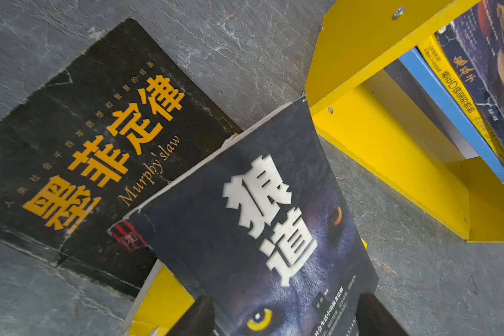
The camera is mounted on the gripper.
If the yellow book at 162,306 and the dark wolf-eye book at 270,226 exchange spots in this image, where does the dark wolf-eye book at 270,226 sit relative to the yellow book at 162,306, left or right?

left

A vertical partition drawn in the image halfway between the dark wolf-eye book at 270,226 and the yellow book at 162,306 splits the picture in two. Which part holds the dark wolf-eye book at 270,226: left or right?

right

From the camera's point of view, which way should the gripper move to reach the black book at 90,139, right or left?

left

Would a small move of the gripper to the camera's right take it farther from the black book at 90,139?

yes

